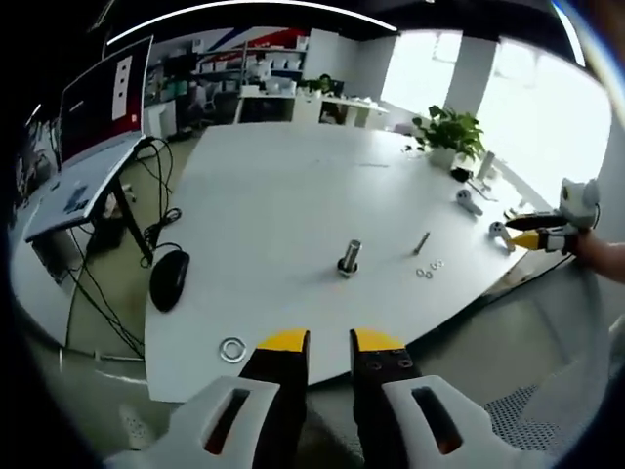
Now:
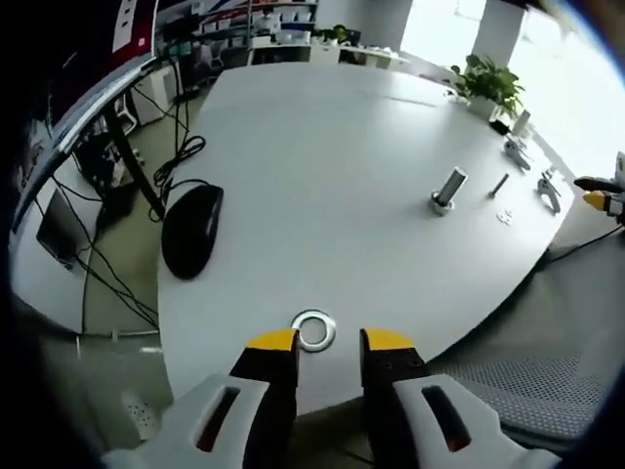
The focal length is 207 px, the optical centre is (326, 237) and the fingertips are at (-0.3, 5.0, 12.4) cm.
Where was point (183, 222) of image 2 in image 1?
[163, 277]
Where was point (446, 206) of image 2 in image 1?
[350, 271]
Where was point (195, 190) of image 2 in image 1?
[172, 253]
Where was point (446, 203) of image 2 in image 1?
[350, 269]
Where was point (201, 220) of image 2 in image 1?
[174, 276]
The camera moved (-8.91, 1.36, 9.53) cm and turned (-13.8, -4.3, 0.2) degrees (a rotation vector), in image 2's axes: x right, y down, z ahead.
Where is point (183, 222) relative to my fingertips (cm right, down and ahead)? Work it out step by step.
Match in image 1: (163, 277)
Lens distortion: too large to triangulate
Depth ≈ 16.3 cm
Right of the camera ≈ -13.8 cm
Down from the camera ≈ -1.5 cm
From the fingertips = (right, down, depth) - fingertips = (-13.8, -1.5, 16.3) - (-0.3, 5.0, 12.4) = (-13.5, -6.5, 3.9) cm
Between the fingers? no
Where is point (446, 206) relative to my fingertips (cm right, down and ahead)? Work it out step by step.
Match in image 1: (350, 271)
Lens distortion: too large to triangulate
Depth ≈ 23.0 cm
Right of the camera ≈ 15.3 cm
Down from the camera ≈ -4.0 cm
From the fingertips = (right, down, depth) - fingertips = (15.3, -4.0, 23.0) - (-0.3, 5.0, 12.4) = (15.6, -9.0, 10.6) cm
Between the fingers? no
